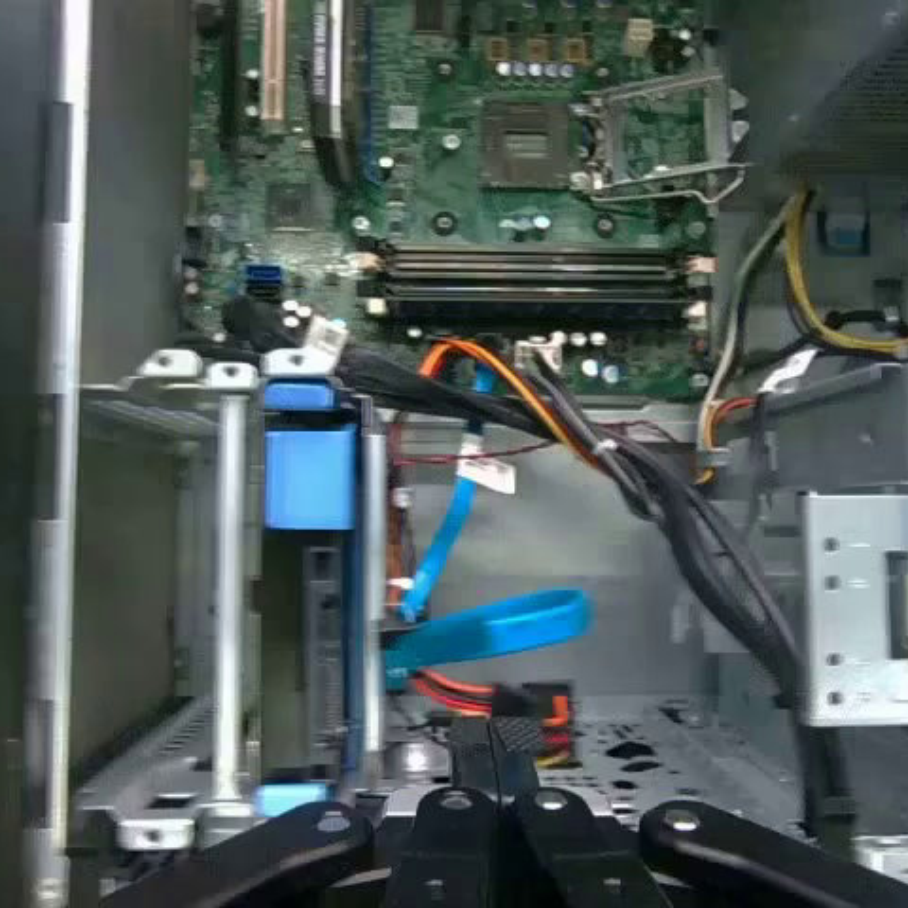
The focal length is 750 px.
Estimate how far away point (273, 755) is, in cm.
20.4
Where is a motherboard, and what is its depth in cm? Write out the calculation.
Position in the image: (507, 171)
Opposite edges: (190, 181), (718, 202)
Size in pixels = √((718 - 190)² + (202 - 181)²) = 528 px
Actual size ≈ 24.8 cm
Distance = focal length × actual size / size in pixels = 750 × 24.8 / 528 = 35.2 cm
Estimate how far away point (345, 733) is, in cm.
20.5
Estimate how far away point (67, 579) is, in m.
0.19
